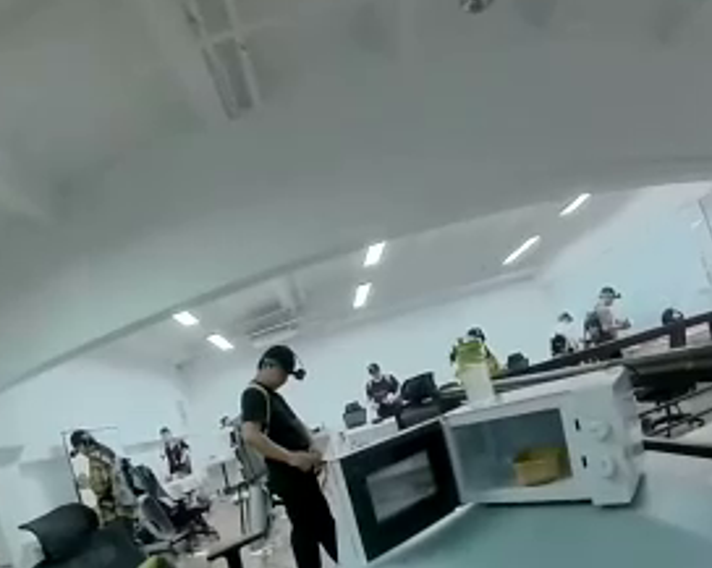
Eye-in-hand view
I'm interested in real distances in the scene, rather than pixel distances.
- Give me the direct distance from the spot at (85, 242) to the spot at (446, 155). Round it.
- approximately 270 cm
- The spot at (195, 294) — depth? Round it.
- approximately 262 cm
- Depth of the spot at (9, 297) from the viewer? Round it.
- approximately 251 cm
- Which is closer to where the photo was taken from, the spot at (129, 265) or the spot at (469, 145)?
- the spot at (129, 265)
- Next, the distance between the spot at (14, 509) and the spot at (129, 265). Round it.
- approximately 224 cm
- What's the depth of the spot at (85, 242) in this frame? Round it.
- approximately 265 cm
